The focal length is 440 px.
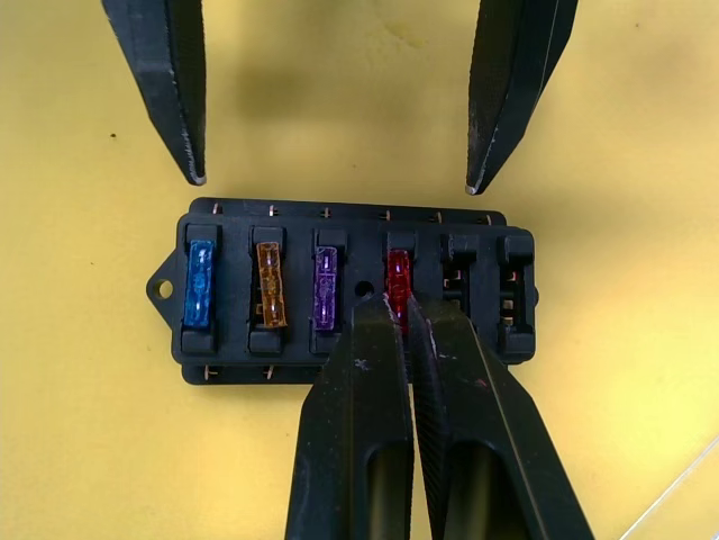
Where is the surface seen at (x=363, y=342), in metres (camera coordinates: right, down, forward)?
(0.001, 0.013, 0.074)

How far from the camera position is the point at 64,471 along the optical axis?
4.80 inches

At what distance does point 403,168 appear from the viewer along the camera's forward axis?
14.3 cm

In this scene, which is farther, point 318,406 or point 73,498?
point 73,498

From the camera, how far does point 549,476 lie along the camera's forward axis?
0.185 ft

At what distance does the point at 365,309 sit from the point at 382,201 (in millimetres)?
54

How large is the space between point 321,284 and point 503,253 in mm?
48

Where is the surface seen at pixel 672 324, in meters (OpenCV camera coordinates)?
(0.107, 0.020, 0.149)

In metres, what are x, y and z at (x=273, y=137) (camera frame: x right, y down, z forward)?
(-0.027, -0.040, 0.138)

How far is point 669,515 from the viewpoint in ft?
0.462

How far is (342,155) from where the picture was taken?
0.141m

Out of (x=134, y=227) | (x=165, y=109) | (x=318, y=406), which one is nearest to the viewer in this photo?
(x=318, y=406)

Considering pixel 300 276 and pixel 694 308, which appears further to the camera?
pixel 694 308

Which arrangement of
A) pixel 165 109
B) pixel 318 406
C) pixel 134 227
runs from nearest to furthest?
pixel 318 406 → pixel 165 109 → pixel 134 227

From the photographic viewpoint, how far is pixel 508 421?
0.061 m

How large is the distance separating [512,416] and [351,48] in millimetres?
126

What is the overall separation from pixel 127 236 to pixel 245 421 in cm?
6.4

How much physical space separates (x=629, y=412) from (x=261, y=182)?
14.2 centimetres

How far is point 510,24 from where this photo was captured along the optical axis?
9.5cm

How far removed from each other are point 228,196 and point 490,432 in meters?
0.105

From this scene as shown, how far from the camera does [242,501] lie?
12.6 centimetres

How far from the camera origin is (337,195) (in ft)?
0.457

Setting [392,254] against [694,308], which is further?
[694,308]
